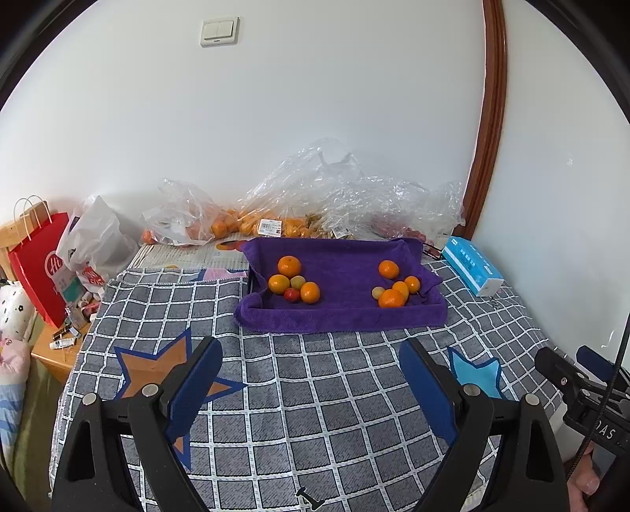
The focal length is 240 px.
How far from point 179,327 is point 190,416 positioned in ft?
0.945

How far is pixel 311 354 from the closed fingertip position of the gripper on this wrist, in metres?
0.193

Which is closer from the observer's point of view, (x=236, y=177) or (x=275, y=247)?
(x=275, y=247)

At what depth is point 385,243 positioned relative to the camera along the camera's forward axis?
513 millimetres

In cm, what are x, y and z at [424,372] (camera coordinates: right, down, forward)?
(4.5, 3.9, 8.3)

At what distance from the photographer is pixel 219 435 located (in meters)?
0.200

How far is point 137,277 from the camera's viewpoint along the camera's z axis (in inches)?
14.85

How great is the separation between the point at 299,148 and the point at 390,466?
24.60 inches

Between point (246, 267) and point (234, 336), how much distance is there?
0.172 m

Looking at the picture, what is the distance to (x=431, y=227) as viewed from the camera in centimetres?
61.0

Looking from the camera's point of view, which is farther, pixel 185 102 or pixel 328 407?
pixel 185 102

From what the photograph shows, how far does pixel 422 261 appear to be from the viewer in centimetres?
52.6

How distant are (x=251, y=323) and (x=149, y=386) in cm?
25.9

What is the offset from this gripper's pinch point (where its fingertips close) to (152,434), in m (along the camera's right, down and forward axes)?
(-0.045, 0.011, -0.084)

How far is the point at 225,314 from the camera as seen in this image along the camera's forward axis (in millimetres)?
340

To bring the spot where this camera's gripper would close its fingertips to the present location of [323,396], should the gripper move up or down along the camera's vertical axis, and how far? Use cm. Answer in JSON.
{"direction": "down", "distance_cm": 11.0}

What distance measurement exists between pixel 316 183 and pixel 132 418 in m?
0.555

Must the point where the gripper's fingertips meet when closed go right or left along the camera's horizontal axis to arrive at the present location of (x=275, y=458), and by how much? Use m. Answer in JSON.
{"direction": "left", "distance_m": 0.035}

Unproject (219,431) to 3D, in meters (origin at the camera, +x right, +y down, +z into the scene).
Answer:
(-0.097, 0.168, 0.204)

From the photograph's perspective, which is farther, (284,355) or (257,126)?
(257,126)

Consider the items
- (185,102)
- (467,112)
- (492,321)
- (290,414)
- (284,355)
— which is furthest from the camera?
(467,112)

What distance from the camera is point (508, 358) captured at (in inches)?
11.74

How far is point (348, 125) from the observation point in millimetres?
511

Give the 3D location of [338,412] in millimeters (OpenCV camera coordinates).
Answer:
(32, 156, 240)

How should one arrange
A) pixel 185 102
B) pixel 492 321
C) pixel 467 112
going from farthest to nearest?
pixel 467 112, pixel 185 102, pixel 492 321

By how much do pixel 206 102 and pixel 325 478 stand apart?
2.287 ft

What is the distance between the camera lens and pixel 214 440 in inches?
7.68
